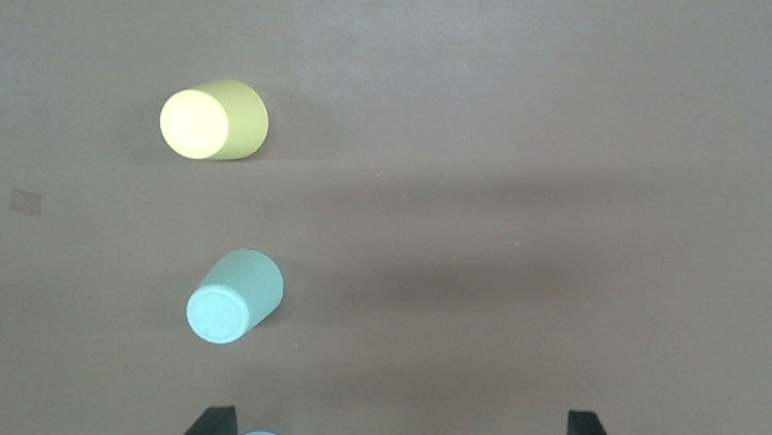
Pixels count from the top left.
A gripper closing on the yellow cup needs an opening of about 0.06 meters.
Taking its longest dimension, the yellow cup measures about 0.10 meters.
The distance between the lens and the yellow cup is 0.46 meters.
